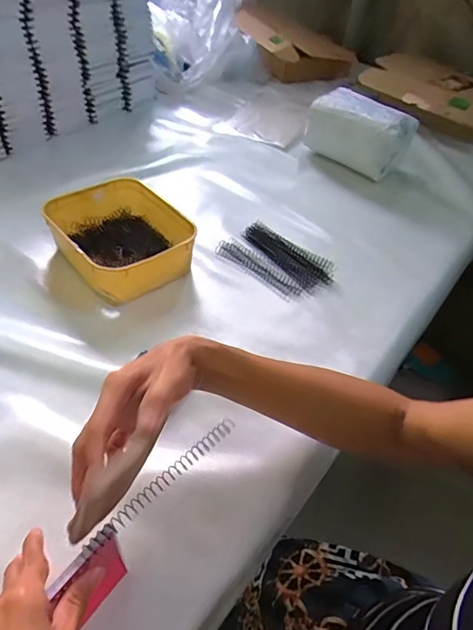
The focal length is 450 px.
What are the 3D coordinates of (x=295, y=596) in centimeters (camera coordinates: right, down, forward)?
(6.9, 32.5, 51.5)

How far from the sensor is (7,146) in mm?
850

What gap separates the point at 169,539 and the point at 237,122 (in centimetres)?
92.5

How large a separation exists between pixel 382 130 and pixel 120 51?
581mm

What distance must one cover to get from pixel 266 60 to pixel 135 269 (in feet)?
3.078

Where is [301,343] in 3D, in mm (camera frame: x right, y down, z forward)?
(86, 38, 585)

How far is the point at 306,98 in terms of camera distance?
1.161 m

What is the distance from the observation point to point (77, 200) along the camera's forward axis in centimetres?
67.0

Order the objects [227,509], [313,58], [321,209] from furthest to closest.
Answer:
[313,58] → [321,209] → [227,509]

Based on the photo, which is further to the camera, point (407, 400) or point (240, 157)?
point (240, 157)

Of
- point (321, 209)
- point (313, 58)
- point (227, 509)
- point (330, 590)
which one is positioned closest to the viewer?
point (227, 509)

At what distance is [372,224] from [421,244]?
103 mm

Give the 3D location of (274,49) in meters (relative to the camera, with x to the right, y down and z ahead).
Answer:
(0.104, -0.734, 1.233)

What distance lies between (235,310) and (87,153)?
63.3cm

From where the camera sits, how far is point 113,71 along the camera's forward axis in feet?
3.189

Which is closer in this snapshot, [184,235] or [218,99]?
[184,235]

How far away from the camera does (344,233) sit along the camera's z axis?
30.22 inches

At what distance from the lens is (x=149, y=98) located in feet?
3.558

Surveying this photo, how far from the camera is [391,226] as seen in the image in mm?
814

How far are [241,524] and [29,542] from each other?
175 mm

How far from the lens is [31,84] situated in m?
0.845

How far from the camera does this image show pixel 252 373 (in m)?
0.419

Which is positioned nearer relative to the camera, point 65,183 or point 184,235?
point 184,235
